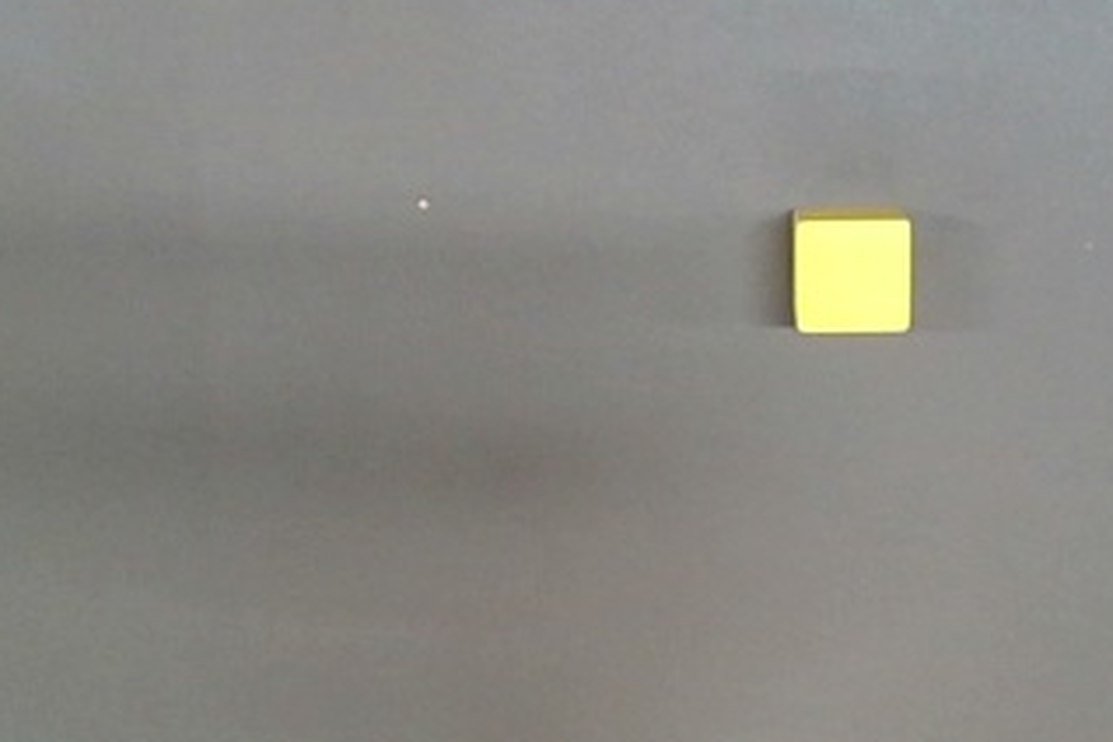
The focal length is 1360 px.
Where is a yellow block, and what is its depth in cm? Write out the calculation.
Pixel: (852, 250)
Opposite edges: (854, 211), (854, 330)
Size in the image = 330 - 211 = 119 px
Physical size ≈ 5.2 cm
Distance from the camera = focal length × physical size / size in the image = 1360 × 5.2 / 119 = 59.4 cm
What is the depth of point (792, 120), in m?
0.619
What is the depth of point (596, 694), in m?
0.688
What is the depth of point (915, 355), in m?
0.640
